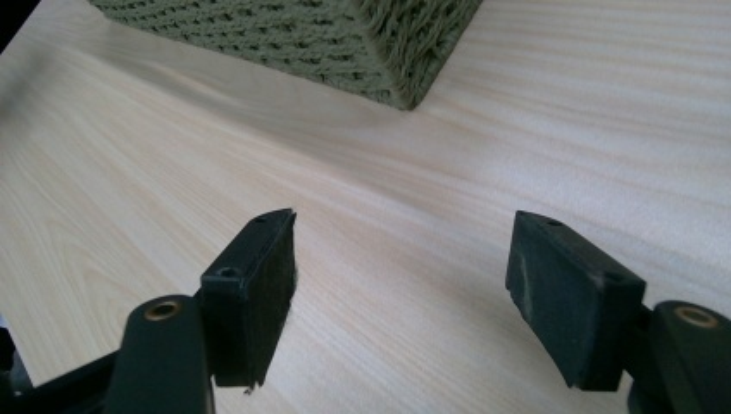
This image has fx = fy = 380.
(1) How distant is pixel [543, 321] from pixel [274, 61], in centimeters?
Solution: 20.3 cm
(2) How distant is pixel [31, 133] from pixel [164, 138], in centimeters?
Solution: 21.7 cm
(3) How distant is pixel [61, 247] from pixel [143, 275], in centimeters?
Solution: 10.5 cm
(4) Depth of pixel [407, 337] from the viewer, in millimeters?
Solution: 149 mm
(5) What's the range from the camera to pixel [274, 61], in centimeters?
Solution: 22.4 cm
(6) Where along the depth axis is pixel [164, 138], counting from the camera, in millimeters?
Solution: 269 mm
